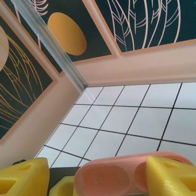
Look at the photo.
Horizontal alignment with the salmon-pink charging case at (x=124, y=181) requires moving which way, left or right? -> To center on the salmon-pink charging case at (x=124, y=181), the arm must translate right.
